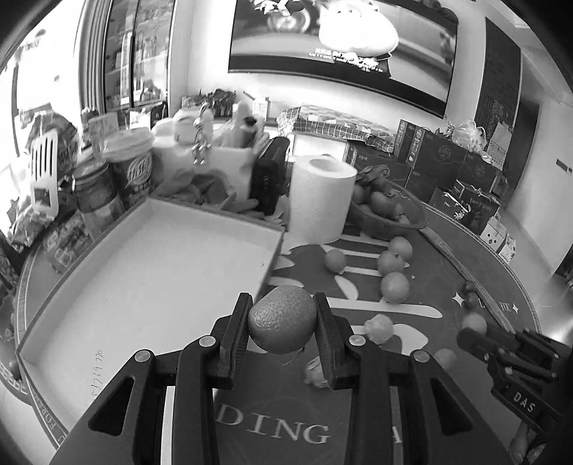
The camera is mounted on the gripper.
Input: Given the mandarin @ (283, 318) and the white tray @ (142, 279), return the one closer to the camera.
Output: The mandarin
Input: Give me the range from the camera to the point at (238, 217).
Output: 25.2 cm
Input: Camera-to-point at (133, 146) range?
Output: 21.3 cm
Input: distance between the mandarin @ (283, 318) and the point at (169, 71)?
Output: 206.2 cm
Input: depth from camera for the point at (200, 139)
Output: 25.5 cm
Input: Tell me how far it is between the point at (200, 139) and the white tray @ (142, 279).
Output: 18.9 cm
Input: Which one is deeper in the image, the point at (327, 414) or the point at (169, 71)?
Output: The point at (169, 71)
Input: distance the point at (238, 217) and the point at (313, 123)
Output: 140.0 cm
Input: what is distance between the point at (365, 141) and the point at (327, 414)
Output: 162.8 cm
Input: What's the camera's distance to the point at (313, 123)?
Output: 136.0 cm
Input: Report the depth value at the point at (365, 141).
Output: 138.7 cm
